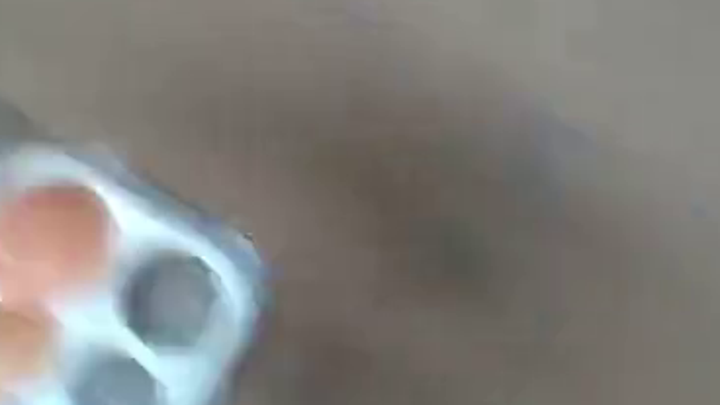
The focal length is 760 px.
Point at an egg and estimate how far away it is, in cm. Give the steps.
Location: (45, 235)
Opposite edges: (28, 188), (55, 294)
Span in pixels = √((55 - 28)² + (294 - 188)²) = 109 px
Real span ≈ 3.7 cm
Depth = focal length × real span / span in pixels = 760 × 3.7 / 109 = 25.8 cm
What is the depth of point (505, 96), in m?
0.272
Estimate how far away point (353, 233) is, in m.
0.287
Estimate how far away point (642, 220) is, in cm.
27.6
